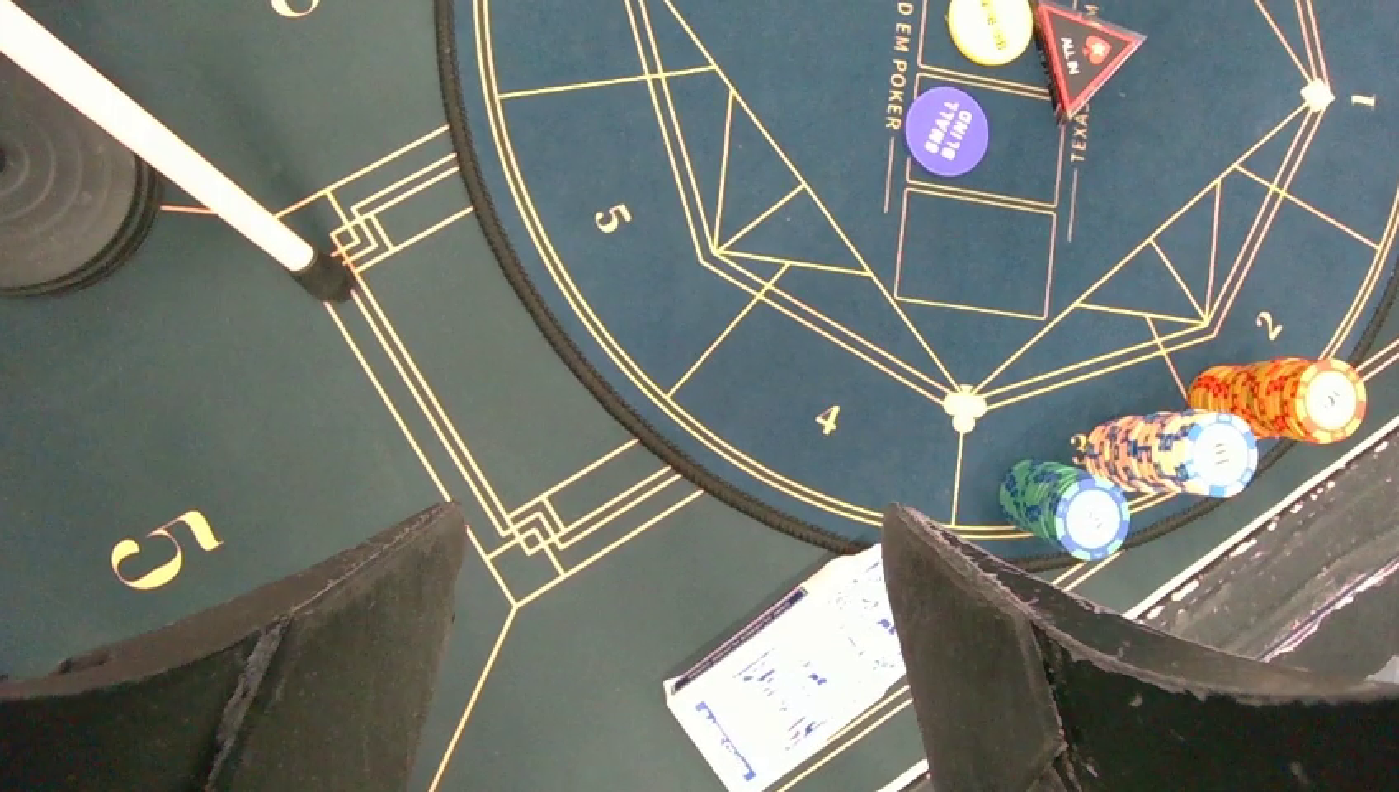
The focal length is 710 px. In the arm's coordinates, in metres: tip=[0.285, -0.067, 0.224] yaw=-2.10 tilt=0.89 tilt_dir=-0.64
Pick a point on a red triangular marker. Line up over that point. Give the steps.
Red triangular marker: pixel (1086, 45)
Going straight down, the gripper lands at: (635, 466)
Offset right in the picture: about 0.244 m
Offset up in the picture: about 0.232 m
Picture right, in the arm's axes = (cos(yaw), sin(yaw)) = (cos(-2.10), sin(-2.10)) = (-0.505, -0.863)
Picture up, in the arm's axes = (-sin(yaw), cos(yaw)) = (0.863, -0.505)
Move = offset right * picture right + offset up * picture up = 0.244 * (-0.505, -0.863) + 0.232 * (0.863, -0.505) = (0.077, -0.328) m
Goal = tip + move = (0.285, -0.067) + (0.077, -0.328) = (0.362, -0.395) m
Distance to move = sqrt(0.077^2 + (-0.328)^2) = 0.337 m
Lined up to begin with (within 0.02 m)? 0.337 >= 0.02, so no
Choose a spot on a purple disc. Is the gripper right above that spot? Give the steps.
Purple disc: pixel (944, 127)
Going straight down, the gripper lands at: (635, 466)
Offset right in the picture: about 0.161 m
Offset up in the picture: about 0.180 m
Picture right, in the arm's axes = (cos(yaw), sin(yaw)) = (cos(-2.10), sin(-2.10)) = (-0.505, -0.863)
Picture up, in the arm's axes = (-sin(yaw), cos(yaw)) = (0.863, -0.505)
Move = offset right * picture right + offset up * picture up = 0.161 * (-0.505, -0.863) + 0.180 * (0.863, -0.505) = (0.074, -0.230) m
Goal = tip + move = (0.285, -0.067) + (0.074, -0.230) = (0.359, -0.297) m
Distance to move = sqrt(0.074^2 + (-0.230)^2) = 0.242 m
Lined up (within 0.02 m)? 0.242 >= 0.02, so no
